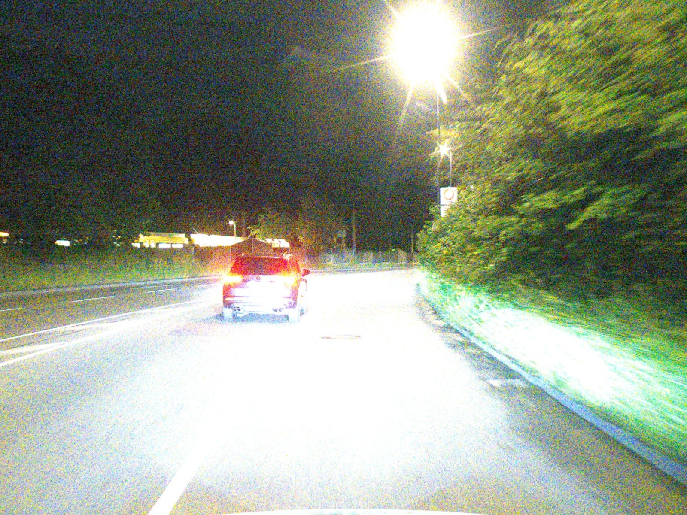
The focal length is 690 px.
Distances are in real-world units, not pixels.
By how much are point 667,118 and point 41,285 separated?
1000 inches

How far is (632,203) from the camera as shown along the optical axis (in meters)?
9.99

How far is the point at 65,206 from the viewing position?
32.2 m

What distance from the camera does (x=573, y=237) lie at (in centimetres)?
1086

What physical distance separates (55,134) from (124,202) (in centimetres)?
2186

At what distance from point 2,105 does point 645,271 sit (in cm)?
6682

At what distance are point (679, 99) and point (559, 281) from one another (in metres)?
4.68

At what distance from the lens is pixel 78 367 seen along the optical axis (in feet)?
31.9

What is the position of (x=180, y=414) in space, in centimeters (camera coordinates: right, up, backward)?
(-163, -150, -690)

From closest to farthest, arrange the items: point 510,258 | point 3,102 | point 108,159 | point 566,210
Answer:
point 566,210, point 510,258, point 3,102, point 108,159

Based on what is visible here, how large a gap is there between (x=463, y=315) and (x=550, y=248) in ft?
11.8

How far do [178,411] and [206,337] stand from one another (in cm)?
651

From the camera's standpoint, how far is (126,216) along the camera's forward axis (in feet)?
139

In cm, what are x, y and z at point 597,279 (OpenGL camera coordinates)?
(378, -31, -1046)

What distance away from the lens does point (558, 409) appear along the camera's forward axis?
7.26m

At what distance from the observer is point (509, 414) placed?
7.09m

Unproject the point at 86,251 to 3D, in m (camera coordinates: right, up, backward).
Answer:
(-13.81, 0.31, -37.01)

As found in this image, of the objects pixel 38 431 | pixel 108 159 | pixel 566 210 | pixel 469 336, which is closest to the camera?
pixel 38 431

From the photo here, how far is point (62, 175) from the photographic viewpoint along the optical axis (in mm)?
37306

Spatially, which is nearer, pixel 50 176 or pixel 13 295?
pixel 13 295

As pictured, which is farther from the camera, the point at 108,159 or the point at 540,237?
the point at 108,159

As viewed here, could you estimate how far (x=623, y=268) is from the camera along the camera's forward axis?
32.2ft
